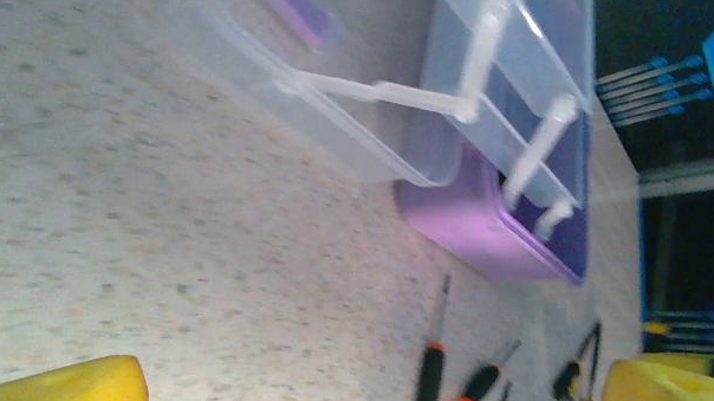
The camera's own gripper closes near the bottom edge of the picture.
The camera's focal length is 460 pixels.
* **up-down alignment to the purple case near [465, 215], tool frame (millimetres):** 47 down
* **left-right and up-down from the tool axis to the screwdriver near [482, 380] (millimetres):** 80 to the right and 184 down
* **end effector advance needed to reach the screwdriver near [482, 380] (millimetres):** 175
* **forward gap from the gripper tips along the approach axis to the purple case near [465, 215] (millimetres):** 167
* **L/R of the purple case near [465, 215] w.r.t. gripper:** right
